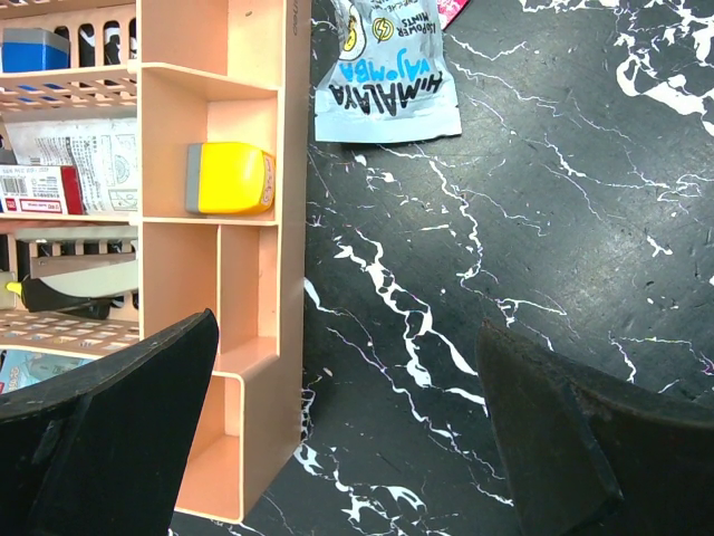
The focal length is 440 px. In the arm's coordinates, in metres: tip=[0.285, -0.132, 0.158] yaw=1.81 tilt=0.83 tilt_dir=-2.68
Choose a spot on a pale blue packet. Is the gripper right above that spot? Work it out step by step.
Pale blue packet: pixel (385, 85)
Where the gripper would land: (397, 285)
Offset right in the image ≈ -0.006 m
Offset up in the image ≈ 0.122 m
Image right, in the arm's axes = (cos(yaw), sin(yaw)) = (cos(1.81), sin(1.81)) = (-0.237, 0.972)
Image up, in the arm's axes = (-sin(yaw), cos(yaw)) = (-0.972, -0.237)
Move = offset right × image right + offset up × image up = -0.006 × (-0.237, 0.972) + 0.122 × (-0.972, -0.237) = (-0.117, -0.035) m
Target = tip + move = (0.285, -0.132) + (-0.117, -0.035) = (0.168, -0.167) m
Distance to move = √((-0.117)² + (-0.035)²) = 0.122 m
Lined up (within 0.02 m)? 0.122 ≥ 0.02, so no
